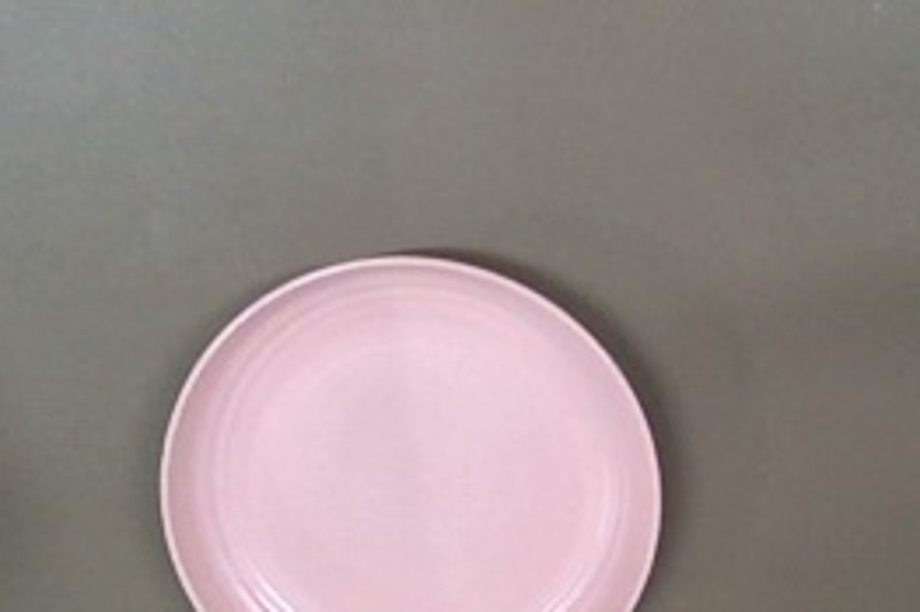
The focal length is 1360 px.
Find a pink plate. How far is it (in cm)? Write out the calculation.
Pixel: (407, 491)
Edge pixels: (162, 493), (662, 493)
Size in pixels = 662 - 162 = 500 px
Physical size: about 19.9 cm
Distance = focal length * physical size / size in pixels = 1360 * 19.9 / 500 = 54.1 cm
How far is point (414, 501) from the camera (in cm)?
55.5
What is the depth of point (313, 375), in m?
0.55
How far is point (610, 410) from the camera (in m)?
0.54
